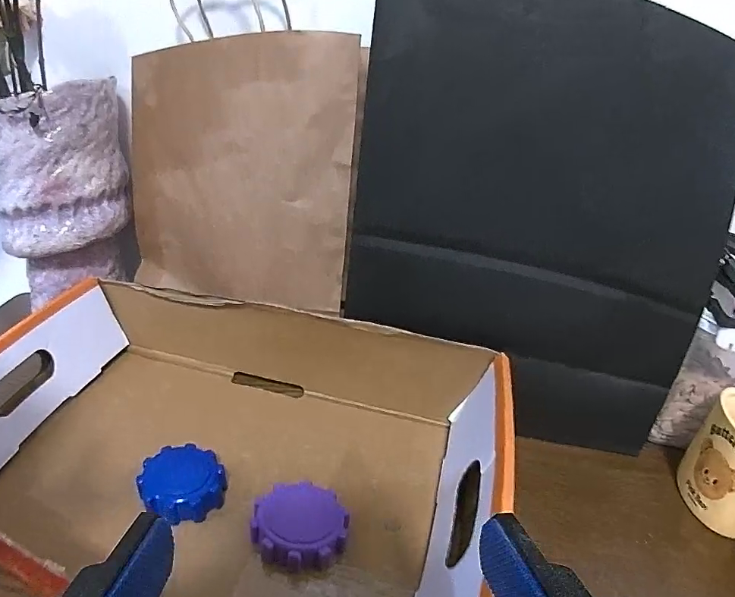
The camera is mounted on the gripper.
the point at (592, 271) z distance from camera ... 27.6 cm
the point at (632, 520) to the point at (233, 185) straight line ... 37.3 cm
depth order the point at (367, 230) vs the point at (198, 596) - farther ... the point at (367, 230)
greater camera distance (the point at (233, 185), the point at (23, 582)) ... the point at (233, 185)
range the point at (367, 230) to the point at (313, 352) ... 9.5 cm
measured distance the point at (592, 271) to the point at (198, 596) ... 29.5 cm
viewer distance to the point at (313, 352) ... 32.4 cm
